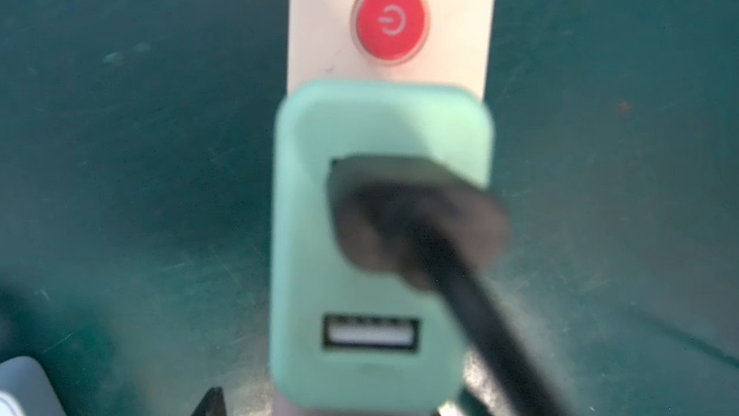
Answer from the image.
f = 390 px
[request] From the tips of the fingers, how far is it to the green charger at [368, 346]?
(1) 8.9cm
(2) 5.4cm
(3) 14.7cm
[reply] 2
